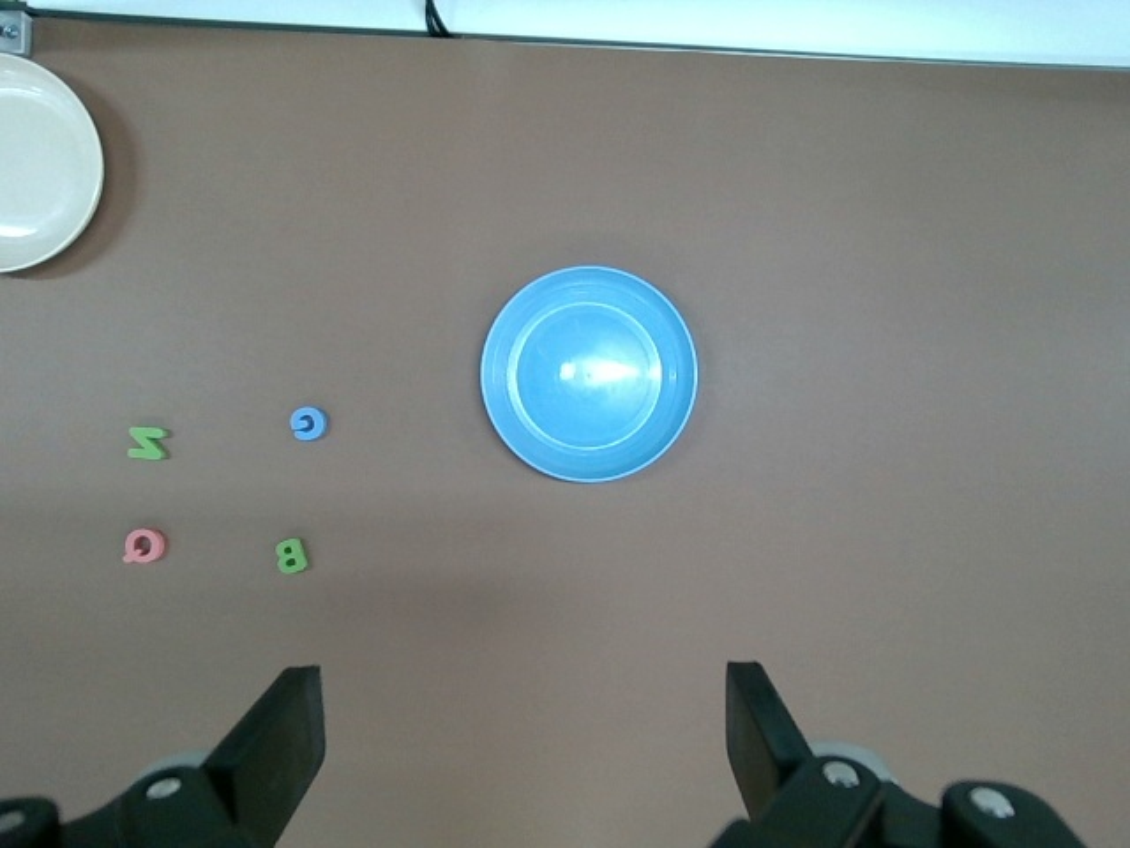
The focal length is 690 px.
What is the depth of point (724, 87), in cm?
65.2
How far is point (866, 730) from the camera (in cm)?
65.4
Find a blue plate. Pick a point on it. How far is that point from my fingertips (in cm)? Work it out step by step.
Where the fingertips would meet: at (524, 675), depth: about 16.4 cm
Blue plate: at (590, 366), depth: about 64.5 cm
Forward = object depth - fingertip depth = 64.5 - 16.4 = 48.1 cm
Right of the fingertips: about 3.1 cm
Down from the fingertips: about -11.6 cm
Total distance = sqrt(forward^2 + right^2 + down^2) = sqrt(48.1^2 + 3.1^2 + (-11.6)^2) = 49.6 cm
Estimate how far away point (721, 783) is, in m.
0.653
